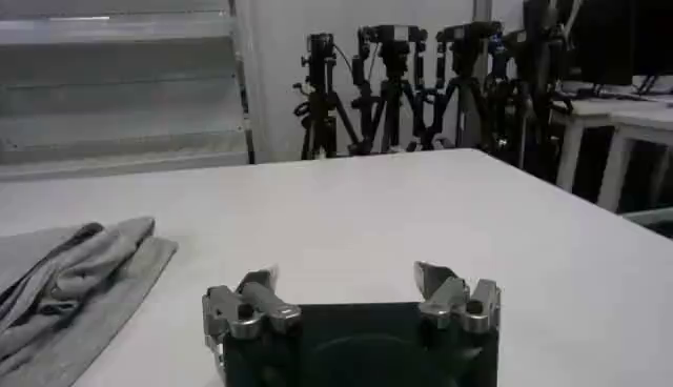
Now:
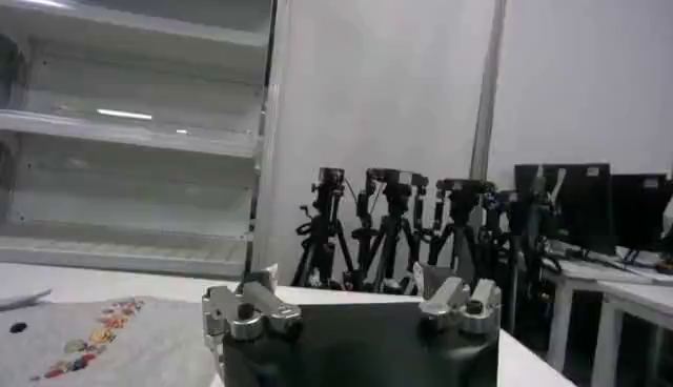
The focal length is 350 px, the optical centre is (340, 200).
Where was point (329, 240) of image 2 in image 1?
[329, 114]
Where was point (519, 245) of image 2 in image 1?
[528, 91]
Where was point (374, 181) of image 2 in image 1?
[368, 42]
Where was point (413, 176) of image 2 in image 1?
[410, 29]
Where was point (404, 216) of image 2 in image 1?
[404, 77]
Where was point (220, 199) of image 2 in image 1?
[208, 92]
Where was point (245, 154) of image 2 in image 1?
[220, 33]
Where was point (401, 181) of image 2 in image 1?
[397, 38]
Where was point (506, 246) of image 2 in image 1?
[514, 92]
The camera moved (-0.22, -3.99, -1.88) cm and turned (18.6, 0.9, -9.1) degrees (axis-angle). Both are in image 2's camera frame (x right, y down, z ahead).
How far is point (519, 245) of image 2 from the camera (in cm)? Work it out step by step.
In image 1: (528, 91)
Lens distortion: small
Without the rotation = (528, 91) rotated by (-18.6, -0.9, 9.1) degrees = (520, 237)
Parallax in y = 237 - 245 = -8 px, too small to triangulate
Depth ≈ 137.3 cm
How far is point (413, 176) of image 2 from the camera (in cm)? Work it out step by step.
In image 1: (410, 29)
Lens distortion: small
Without the rotation = (410, 29) rotated by (-18.6, -0.9, 9.1) degrees = (413, 165)
Parallax in y = 165 - 176 = -11 px
Pixels from centre = 165 - 200 = -35 px
Depth = (focal length × move down - pixels from centre × move ahead) / parallax = (350 × (-3.99) - (-35) × (-1.88)) / (-11) = (-1396.5 - 65.8) / (-11) = -1462.3 / (-11) = 132.9 cm
